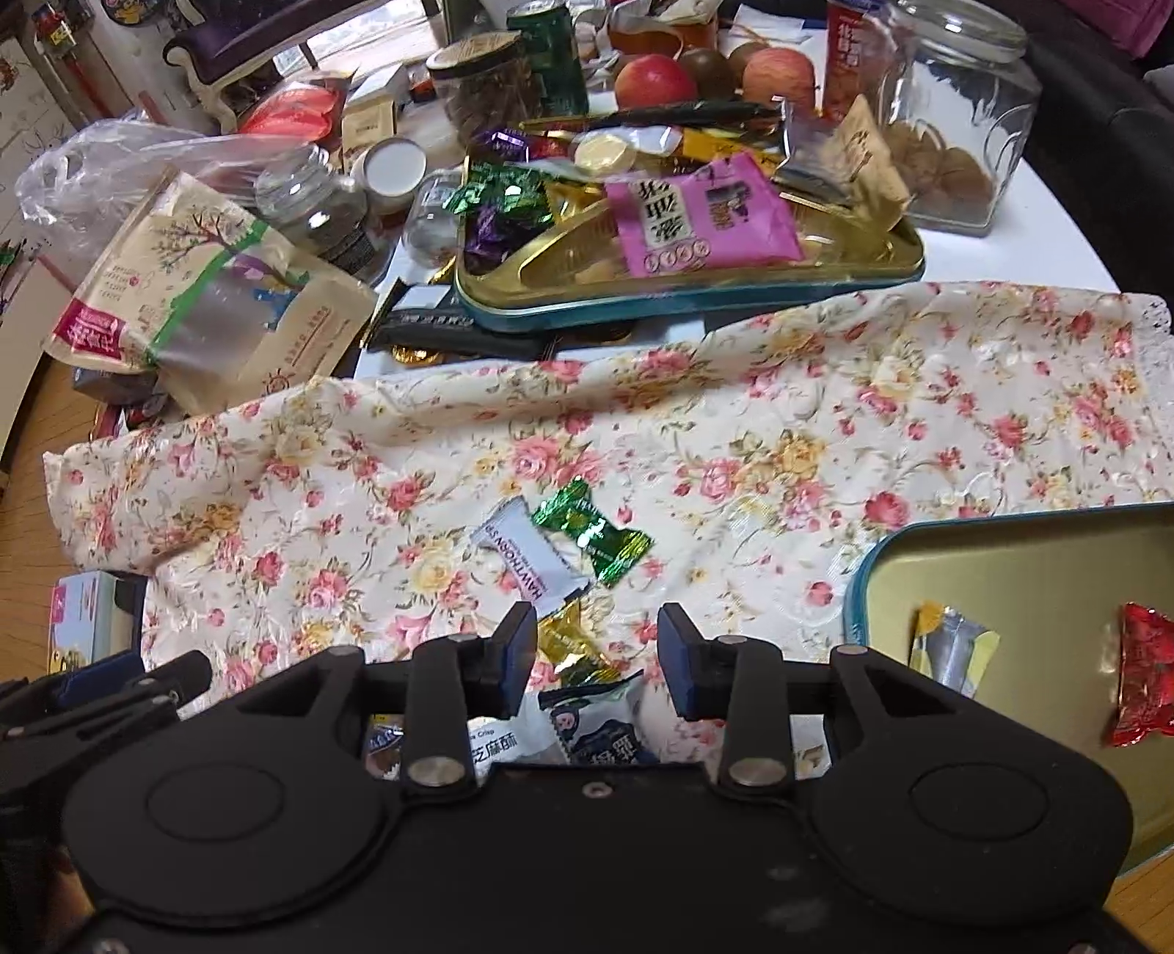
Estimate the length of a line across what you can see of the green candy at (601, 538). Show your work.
Actual size ≈ 5.6 cm
Edge pixels: (554, 496), (632, 567)
Apparent size = √((632 − 554)² + (567 − 496)²) = 105 px
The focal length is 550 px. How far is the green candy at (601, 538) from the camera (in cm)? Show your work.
Distance = focal length × actual size / apparent size = 550 × 5.6 / 105 = 29.3 cm
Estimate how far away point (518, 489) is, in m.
0.30
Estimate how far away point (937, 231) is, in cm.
34.0
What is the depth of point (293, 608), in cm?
29.0
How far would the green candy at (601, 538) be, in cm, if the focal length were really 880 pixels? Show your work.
Distance = focal length × actual size / apparent size = 880 × 5.6 / 105 = 46.9 cm
